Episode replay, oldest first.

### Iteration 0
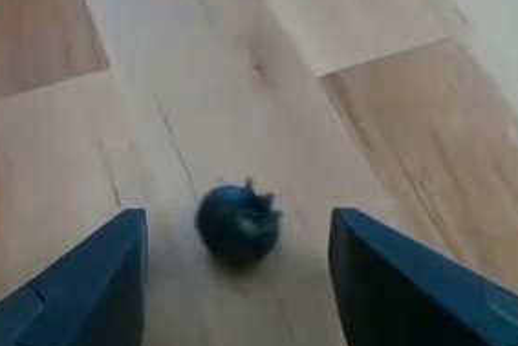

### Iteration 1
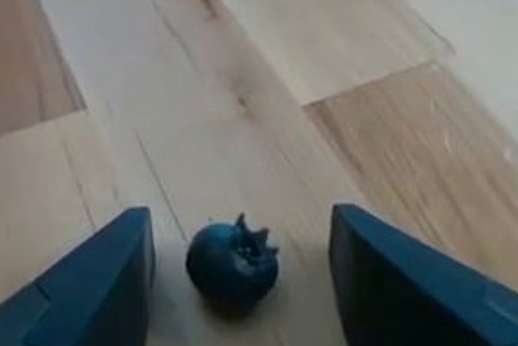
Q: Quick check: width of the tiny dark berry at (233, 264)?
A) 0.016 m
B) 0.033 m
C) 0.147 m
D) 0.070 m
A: A)
